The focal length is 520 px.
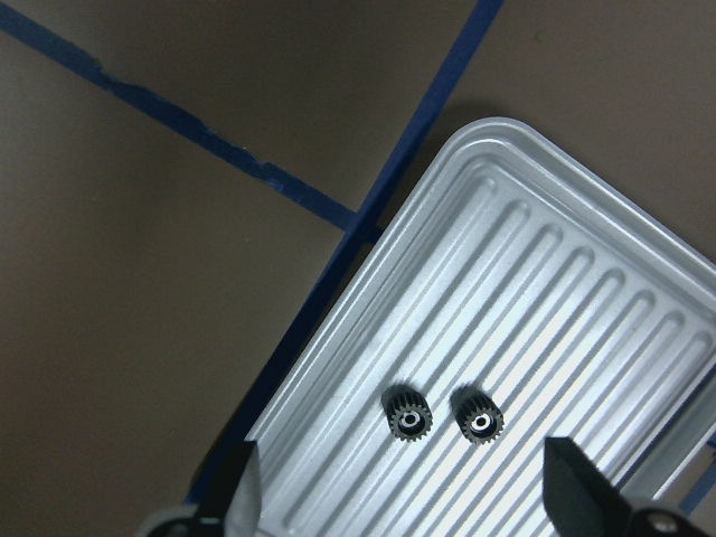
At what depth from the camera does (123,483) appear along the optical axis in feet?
0.86

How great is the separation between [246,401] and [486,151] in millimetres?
165

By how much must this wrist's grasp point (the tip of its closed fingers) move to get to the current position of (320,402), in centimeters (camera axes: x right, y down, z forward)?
(-3.1, 0.9, 9.7)

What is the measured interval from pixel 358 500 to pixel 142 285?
0.504ft

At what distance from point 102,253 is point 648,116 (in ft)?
0.84

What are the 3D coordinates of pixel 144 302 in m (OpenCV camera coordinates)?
(-0.101, 0.016, 0.243)

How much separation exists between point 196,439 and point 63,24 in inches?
7.75

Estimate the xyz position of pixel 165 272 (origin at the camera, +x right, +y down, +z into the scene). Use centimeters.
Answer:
(-9.0, 0.2, 24.0)

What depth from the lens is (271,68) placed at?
22.4cm

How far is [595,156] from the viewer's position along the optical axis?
241 millimetres

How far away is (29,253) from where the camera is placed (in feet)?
0.77

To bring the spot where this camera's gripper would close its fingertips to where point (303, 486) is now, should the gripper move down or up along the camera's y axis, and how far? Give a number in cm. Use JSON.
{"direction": "down", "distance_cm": 5.4}

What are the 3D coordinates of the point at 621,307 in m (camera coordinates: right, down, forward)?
(0.129, 0.019, 0.257)

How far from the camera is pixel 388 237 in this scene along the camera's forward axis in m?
0.24

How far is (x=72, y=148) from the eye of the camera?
22.6 centimetres

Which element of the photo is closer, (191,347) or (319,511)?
(191,347)

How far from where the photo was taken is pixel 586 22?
0.748ft

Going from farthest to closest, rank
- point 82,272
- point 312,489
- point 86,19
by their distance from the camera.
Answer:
point 312,489 → point 82,272 → point 86,19

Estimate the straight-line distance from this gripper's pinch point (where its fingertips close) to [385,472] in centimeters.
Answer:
11.9

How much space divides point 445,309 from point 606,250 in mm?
82

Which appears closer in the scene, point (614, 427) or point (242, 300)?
point (242, 300)

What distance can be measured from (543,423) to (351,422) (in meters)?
0.10

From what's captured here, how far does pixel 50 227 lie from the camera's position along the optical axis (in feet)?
0.76

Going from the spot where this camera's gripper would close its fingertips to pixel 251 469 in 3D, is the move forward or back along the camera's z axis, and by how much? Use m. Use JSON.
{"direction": "back", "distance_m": 0.031}

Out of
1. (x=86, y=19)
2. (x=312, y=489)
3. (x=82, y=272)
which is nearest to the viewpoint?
(x=86, y=19)

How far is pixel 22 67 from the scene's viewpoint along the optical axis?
0.22 meters
